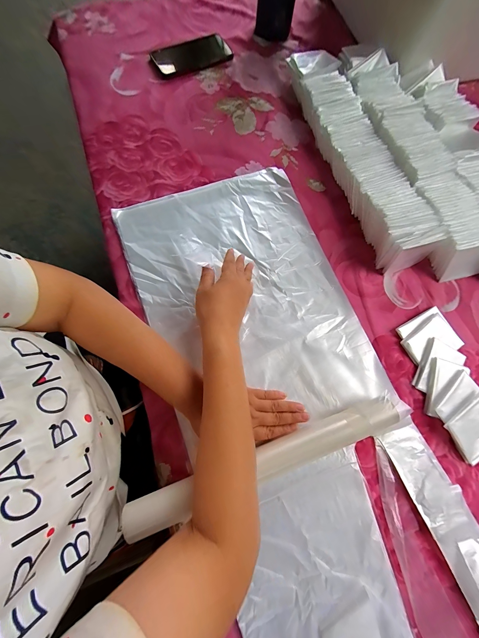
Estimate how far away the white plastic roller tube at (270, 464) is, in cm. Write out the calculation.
Edges: (121, 527), (401, 404)
Actual size ≈ 39.2 cm
Size in the image = √((401 − 121)² + (527 − 404)²) = 306 px
Focal length ≈ 250 px
Depth = focal length × actual size ÷ size in the image = 250 × 39.2 ÷ 306 = 32.0 cm
